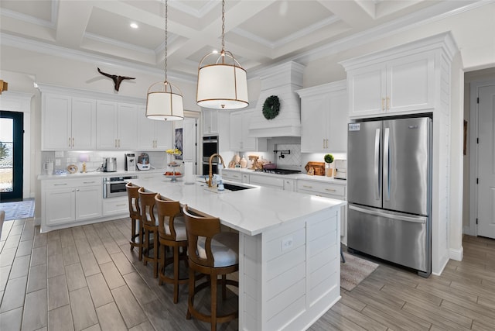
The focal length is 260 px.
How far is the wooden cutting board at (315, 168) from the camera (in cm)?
455.9
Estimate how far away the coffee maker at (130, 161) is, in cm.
548.2
